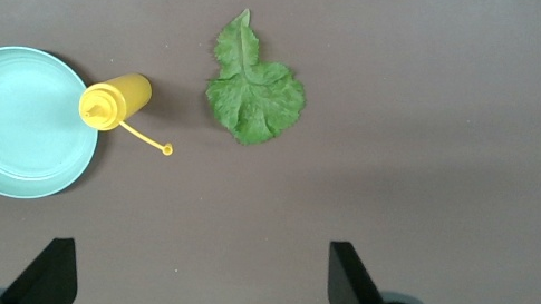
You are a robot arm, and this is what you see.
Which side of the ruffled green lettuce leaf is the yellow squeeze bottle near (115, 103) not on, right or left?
right
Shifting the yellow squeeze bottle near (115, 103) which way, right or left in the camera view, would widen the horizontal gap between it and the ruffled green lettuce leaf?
left
